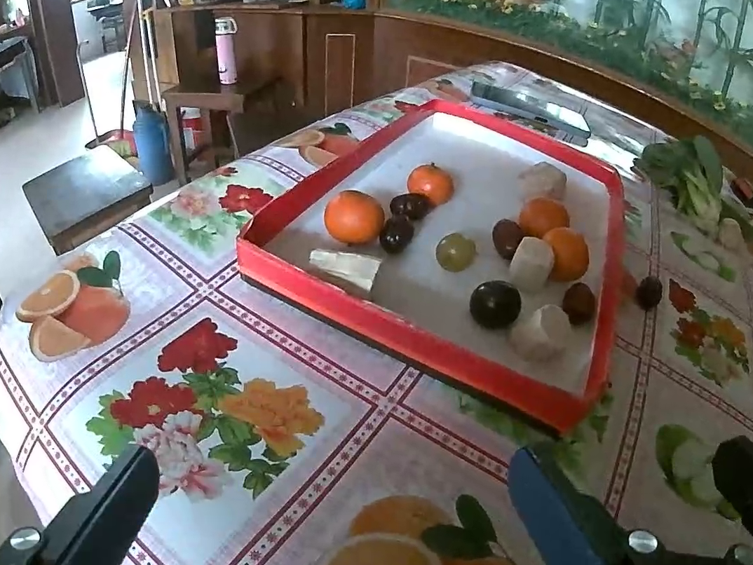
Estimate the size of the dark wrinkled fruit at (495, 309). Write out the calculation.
Real span ≈ 2.5 cm
Endpoints: (495, 280), (495, 328)
Span in pixels = 328 − 280 = 48 px
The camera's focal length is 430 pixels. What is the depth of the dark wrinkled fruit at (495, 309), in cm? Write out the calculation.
Distance from the camera = focal length × real span ÷ span in pixels = 430 × 2.5 ÷ 48 = 22.4 cm
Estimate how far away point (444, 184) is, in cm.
28.7
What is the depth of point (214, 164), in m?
1.671
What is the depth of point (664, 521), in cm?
14.7
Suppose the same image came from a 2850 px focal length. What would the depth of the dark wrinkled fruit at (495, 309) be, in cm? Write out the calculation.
Distance from the camera = focal length × real span ÷ span in pixels = 2850 × 2.5 ÷ 48 = 148.4 cm
